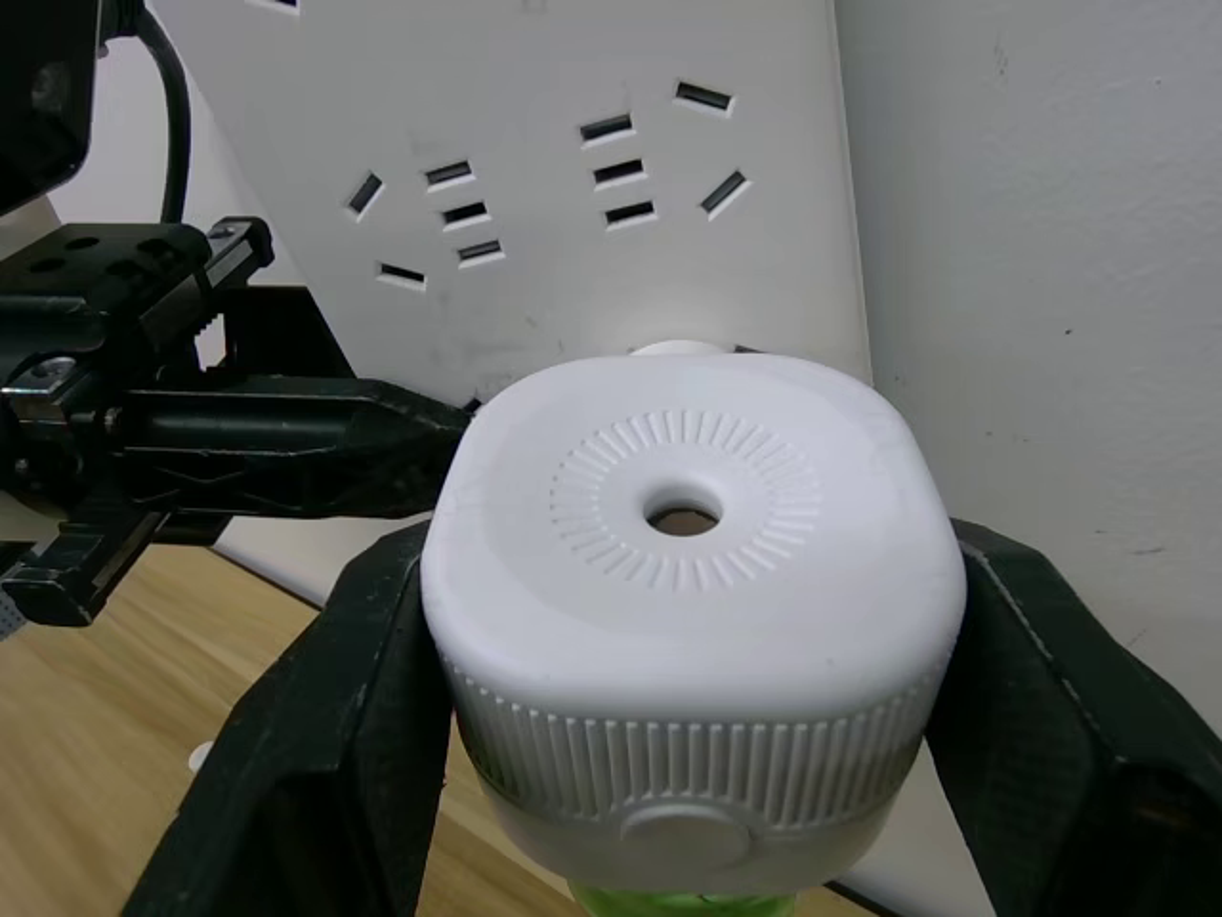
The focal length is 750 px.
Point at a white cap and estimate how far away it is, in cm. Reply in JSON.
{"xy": [694, 715], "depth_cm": 6.5}
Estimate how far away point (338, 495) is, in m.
0.13
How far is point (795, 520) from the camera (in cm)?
8.0
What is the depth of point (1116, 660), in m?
0.06
